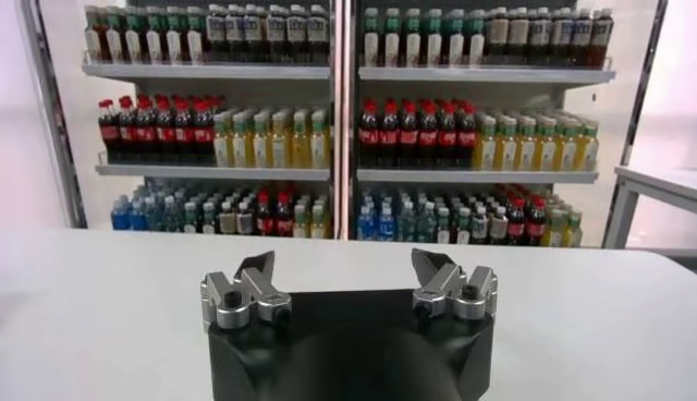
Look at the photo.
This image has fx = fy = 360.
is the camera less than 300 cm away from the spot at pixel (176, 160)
yes

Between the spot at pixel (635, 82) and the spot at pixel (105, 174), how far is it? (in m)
1.922 m

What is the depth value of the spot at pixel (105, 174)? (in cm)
138.5 cm

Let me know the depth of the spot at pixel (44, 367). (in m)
0.286 m

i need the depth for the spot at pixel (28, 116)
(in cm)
198.9 cm

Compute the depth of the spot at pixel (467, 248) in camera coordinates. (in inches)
20.3 in

